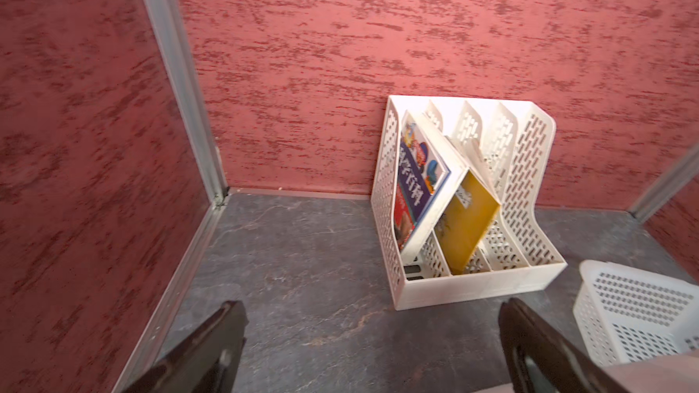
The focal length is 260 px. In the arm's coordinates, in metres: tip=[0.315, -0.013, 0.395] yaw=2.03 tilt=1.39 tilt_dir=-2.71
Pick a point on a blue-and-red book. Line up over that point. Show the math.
Blue-and-red book: pixel (418, 182)
Where the gripper would land: below the image
Gap right in the image ≈ 0.106 m
Gap up in the image ≈ 0.301 m
Image right, in the arm's axes = (cos(yaw), sin(yaw)) = (cos(2.03), sin(2.03)) = (-0.443, 0.896)
Image up, in the arm's axes = (-sin(yaw), cos(yaw)) = (-0.896, -0.443)
Move = gap right · image right + gap up · image up = 0.106 · (-0.443, 0.896) + 0.301 · (-0.896, -0.443) = (-0.317, -0.038) m
Goal = tip + move = (0.315, -0.013) + (-0.317, -0.038) = (-0.002, -0.051) m
Length of the move = √((-0.317)² + (-0.038)²) = 0.319 m
Lined up to begin with (within 0.02 m)? 0.319 ≥ 0.02, so no
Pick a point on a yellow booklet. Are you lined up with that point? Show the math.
Yellow booklet: pixel (463, 230)
Where the gripper would land: below the image
Gap right in the image ≈ 0.192 m
Gap up in the image ≈ 0.252 m
Image right, in the arm's axes = (cos(yaw), sin(yaw)) = (cos(2.03), sin(2.03)) = (-0.443, 0.896)
Image up, in the arm's axes = (-sin(yaw), cos(yaw)) = (-0.896, -0.443)
Move = gap right · image right + gap up · image up = 0.192 · (-0.443, 0.896) + 0.252 · (-0.896, -0.443) = (-0.311, 0.060) m
Goal = tip + move = (0.315, -0.013) + (-0.311, 0.060) = (0.004, 0.047) m
Length of the move = √((-0.311)² + 0.060²) = 0.317 m
Lined up (within 0.02 m)? 0.317 ≥ 0.02, so no
